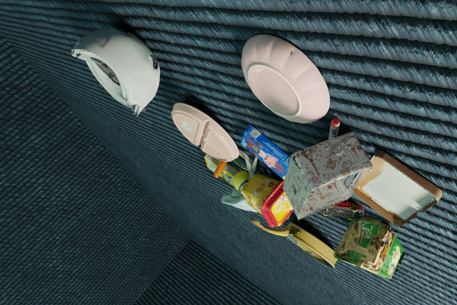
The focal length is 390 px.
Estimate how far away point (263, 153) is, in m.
0.965
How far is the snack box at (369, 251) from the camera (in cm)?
90.9
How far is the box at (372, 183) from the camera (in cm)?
74.0
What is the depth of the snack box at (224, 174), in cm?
132.0
